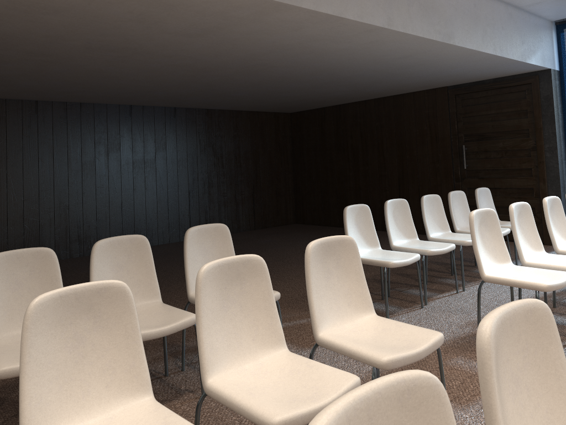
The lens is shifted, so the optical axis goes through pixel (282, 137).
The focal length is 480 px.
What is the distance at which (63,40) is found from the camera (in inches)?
167

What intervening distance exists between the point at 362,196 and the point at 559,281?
6.21 metres

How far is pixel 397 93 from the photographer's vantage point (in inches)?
337

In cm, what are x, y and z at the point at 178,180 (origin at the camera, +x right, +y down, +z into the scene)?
(-192, 78, 890)

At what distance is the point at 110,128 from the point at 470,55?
5717mm

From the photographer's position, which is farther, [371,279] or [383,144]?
[383,144]

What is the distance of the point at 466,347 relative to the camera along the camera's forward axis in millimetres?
3272

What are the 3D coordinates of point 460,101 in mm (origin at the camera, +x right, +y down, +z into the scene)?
(2861, -580, 7800)

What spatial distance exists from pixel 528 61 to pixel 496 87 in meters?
1.07

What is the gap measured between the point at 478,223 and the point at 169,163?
20.8 feet

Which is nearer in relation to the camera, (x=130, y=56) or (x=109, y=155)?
(x=130, y=56)

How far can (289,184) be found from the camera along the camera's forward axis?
35.0 ft

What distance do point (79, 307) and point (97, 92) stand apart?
5787 mm

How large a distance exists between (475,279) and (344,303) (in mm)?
3141

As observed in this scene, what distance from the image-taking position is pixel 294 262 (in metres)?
6.45

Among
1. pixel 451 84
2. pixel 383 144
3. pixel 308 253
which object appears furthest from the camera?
pixel 383 144

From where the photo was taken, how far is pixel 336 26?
4.20 m

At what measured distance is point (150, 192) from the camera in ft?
28.0

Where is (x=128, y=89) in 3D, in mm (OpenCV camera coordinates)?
(-2179, -679, 6832)

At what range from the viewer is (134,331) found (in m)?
1.76

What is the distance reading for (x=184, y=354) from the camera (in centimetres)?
311

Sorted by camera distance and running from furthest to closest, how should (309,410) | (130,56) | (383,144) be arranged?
(383,144) > (130,56) > (309,410)

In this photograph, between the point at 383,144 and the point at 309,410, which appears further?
the point at 383,144
